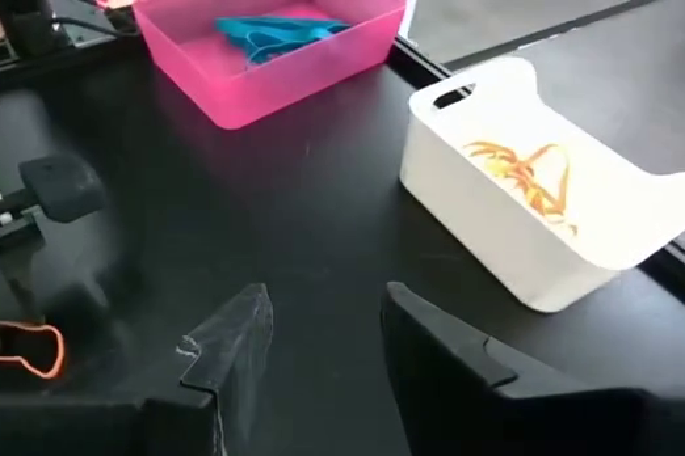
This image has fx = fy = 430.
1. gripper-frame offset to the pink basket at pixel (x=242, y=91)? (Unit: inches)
2.2 inches to the left, 1.6 inches up, 12.6 inches forward.
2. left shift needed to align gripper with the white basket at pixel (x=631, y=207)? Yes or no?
No.
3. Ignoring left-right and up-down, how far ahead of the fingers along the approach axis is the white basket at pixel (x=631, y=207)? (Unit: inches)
Approximately 8.8 inches.
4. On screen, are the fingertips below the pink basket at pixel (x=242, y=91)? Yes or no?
Yes.
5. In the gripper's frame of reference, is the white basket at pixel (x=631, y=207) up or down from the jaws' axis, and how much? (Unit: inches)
1.7 inches down.
